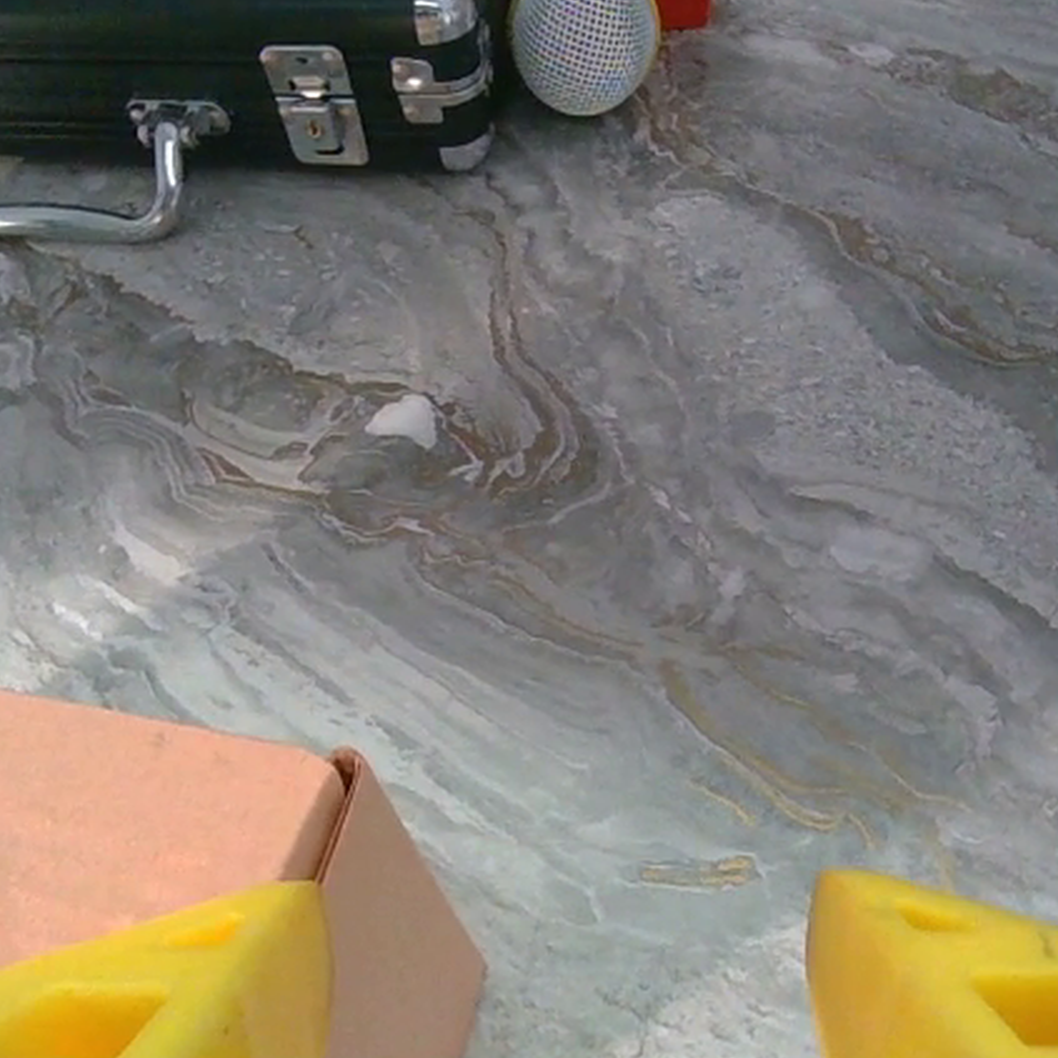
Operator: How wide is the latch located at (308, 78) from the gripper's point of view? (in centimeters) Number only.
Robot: 2.4
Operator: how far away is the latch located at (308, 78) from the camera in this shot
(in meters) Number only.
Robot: 0.306
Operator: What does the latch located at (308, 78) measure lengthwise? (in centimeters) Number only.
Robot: 3.8
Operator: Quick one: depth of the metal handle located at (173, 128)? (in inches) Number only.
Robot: 12.6
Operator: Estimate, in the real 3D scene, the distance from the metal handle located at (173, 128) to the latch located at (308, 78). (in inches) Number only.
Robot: 2.0
